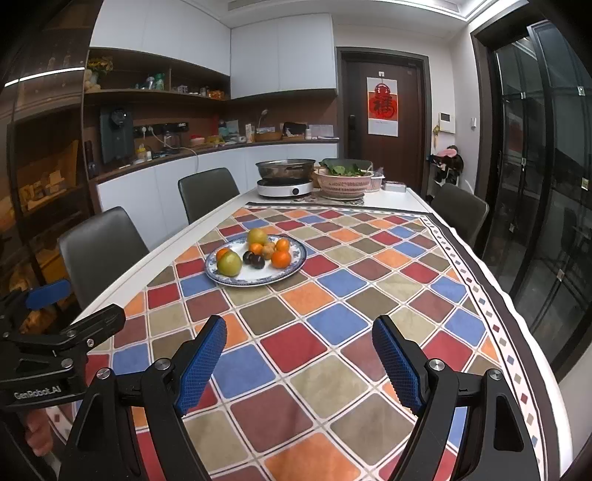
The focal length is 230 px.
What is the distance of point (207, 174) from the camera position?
3.324 ft

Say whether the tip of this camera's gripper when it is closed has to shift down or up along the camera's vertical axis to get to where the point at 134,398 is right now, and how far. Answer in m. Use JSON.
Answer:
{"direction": "down", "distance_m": 0.017}

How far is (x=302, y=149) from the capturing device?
188.6cm

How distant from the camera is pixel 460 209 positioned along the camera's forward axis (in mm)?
666

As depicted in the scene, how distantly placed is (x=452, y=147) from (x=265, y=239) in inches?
87.96

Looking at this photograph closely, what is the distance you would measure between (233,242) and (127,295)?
0.284 m

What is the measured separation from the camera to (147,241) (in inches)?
39.78

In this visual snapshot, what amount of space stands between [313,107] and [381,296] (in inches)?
85.02

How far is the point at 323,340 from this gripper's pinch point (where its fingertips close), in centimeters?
17.8

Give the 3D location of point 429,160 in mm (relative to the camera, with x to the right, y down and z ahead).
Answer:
(1281, -937, 1859)

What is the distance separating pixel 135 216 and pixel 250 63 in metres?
1.739

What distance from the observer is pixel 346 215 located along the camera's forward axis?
71.4 centimetres

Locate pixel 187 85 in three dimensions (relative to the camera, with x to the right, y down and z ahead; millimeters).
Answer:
(-979, -1475, 1396)

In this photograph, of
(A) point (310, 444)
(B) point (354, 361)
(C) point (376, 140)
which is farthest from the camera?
(C) point (376, 140)

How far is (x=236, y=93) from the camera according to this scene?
66.95 inches

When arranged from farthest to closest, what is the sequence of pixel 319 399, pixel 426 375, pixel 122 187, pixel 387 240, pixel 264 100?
pixel 264 100 > pixel 122 187 > pixel 387 240 > pixel 319 399 > pixel 426 375

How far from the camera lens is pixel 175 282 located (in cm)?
41.2

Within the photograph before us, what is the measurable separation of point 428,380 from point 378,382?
0.615 ft

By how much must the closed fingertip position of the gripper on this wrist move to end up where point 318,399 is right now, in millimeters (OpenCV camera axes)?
(20, 119, 81)

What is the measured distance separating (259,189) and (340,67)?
5.559 feet

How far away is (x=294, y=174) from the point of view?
862 mm

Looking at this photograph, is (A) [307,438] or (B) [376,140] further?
(B) [376,140]

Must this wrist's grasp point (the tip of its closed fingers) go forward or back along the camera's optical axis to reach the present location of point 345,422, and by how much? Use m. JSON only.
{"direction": "forward", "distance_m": 0.053}

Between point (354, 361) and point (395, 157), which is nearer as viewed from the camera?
point (354, 361)

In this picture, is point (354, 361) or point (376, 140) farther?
point (376, 140)

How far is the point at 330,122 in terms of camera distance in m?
1.939

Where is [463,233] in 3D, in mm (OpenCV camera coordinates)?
(539, -71, 609)
